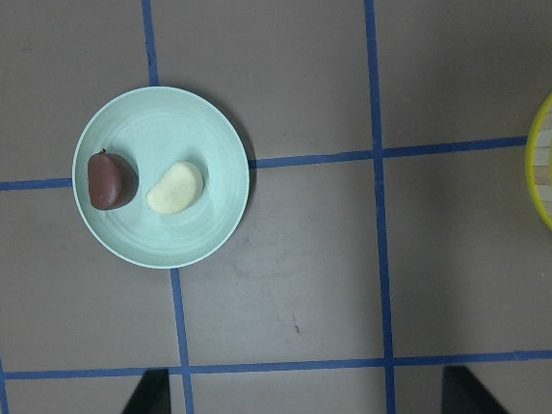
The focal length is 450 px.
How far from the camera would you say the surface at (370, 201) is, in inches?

19.7 in or so.

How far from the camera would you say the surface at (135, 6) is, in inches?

19.7 in or so.

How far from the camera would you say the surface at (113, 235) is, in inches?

20.2 in or so.

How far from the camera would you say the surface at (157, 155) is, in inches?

20.1 in or so.

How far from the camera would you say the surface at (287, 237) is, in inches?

20.1 in or so.

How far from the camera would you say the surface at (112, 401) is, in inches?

21.6 in or so.

